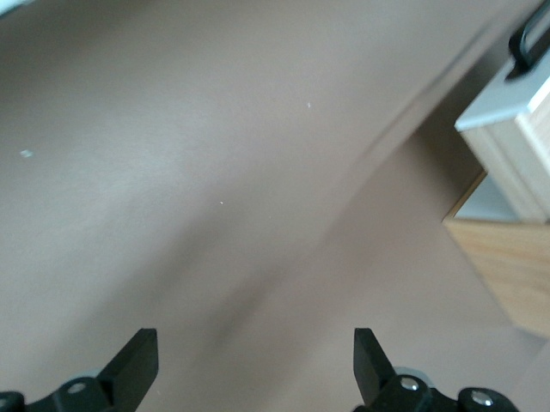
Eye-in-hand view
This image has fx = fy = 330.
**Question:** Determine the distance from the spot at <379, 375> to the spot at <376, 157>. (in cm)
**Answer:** Around 37.8cm

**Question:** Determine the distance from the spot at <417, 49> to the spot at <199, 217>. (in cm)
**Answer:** Around 38.2cm

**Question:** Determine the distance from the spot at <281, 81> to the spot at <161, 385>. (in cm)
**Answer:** Around 37.7cm

